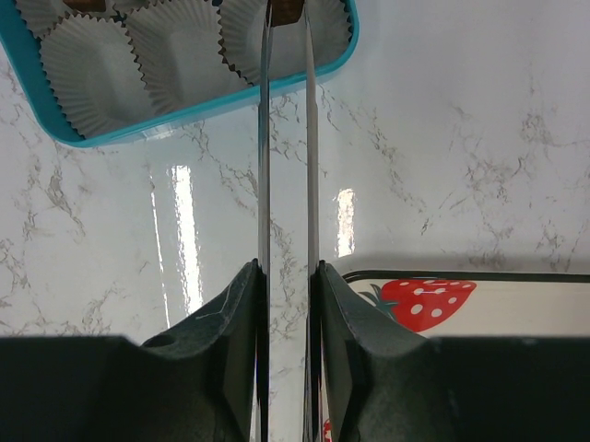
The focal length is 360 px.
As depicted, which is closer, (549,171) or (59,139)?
(59,139)

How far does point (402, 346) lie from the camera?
0.068 m

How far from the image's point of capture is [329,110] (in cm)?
25.0

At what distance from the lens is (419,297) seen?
0.282m

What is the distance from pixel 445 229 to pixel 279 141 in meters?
0.141

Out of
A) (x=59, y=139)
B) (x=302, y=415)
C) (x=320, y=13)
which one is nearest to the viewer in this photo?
(x=59, y=139)

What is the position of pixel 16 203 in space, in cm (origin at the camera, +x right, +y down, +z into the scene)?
(-21.0, -1.4, 27.0)

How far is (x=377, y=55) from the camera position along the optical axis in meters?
0.240

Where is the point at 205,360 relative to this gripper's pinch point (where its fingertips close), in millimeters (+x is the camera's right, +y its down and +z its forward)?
(-12, 1, -93)

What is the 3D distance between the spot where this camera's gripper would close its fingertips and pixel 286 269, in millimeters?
133

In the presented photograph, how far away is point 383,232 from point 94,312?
0.242 m

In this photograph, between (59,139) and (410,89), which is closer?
(59,139)

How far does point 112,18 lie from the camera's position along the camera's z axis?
211 millimetres

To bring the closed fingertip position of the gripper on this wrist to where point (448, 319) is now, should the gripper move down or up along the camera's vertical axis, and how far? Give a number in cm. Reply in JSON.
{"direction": "down", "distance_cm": 5.8}

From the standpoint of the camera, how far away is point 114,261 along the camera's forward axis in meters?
0.282

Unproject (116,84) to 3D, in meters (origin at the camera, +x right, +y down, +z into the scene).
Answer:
(-0.121, -0.094, 0.244)

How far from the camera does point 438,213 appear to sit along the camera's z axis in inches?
10.54

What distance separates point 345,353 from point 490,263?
244 mm

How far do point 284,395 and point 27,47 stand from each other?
0.311 metres

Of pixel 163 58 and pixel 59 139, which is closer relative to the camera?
pixel 59 139

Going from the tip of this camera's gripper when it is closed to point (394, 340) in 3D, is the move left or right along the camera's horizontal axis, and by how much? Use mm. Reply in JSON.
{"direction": "right", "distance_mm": 22}

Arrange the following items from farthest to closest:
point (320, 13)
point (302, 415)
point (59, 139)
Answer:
point (302, 415)
point (320, 13)
point (59, 139)

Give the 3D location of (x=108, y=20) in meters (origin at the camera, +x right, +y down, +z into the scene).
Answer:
(-0.109, -0.119, 0.211)

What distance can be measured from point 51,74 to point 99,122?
3.7 cm

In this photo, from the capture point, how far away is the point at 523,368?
0.107ft

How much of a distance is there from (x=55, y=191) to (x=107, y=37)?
4.69 inches

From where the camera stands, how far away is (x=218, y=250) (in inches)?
10.95
